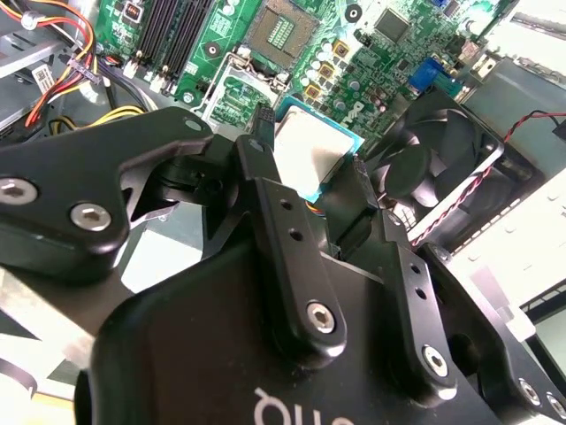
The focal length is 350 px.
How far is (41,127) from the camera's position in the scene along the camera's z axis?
11.42 inches

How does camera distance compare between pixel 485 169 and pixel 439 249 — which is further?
pixel 485 169

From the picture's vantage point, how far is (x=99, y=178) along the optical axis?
0.073 metres

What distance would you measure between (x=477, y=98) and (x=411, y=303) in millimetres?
203

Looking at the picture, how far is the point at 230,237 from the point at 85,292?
4.2cm

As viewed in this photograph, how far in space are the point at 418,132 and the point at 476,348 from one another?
0.528ft

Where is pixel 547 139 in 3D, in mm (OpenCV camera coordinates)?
(126, -34, 164)

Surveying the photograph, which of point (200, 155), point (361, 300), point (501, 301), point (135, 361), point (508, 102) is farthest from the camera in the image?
point (501, 301)

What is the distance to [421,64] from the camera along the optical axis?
0.878 feet

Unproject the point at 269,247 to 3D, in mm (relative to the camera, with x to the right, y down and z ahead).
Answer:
(-3, 8, 78)

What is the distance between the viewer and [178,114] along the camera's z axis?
0.109m

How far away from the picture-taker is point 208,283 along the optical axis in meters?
0.069

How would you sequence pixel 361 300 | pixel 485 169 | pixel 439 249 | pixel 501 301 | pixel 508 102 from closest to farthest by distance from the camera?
pixel 361 300
pixel 439 249
pixel 485 169
pixel 508 102
pixel 501 301

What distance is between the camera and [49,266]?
62mm

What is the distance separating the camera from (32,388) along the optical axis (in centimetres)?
41.4

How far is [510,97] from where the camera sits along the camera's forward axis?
8.12 inches

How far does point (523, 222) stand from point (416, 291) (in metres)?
0.104

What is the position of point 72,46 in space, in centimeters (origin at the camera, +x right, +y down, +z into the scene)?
(-14.8, -11.7, 24.5)

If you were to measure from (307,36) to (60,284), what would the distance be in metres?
0.244

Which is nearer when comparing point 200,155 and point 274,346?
point 274,346

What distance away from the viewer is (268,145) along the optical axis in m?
0.119

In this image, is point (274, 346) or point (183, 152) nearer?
point (274, 346)
